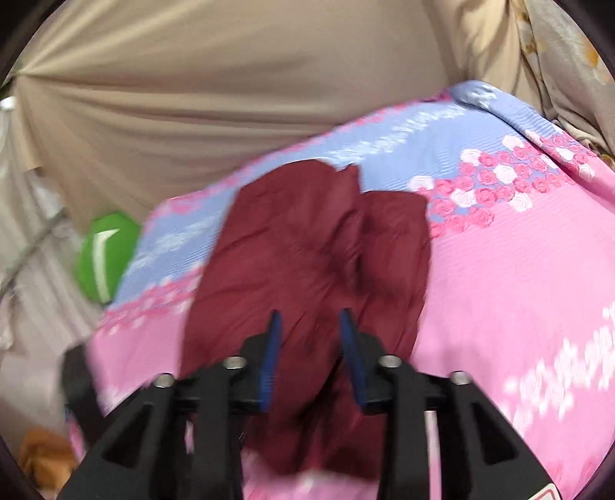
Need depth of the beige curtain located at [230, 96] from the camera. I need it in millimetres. Approx. 399 millimetres
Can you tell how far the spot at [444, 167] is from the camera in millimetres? Approx. 307 millimetres
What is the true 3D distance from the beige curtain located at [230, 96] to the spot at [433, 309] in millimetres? Approx. 523 millimetres
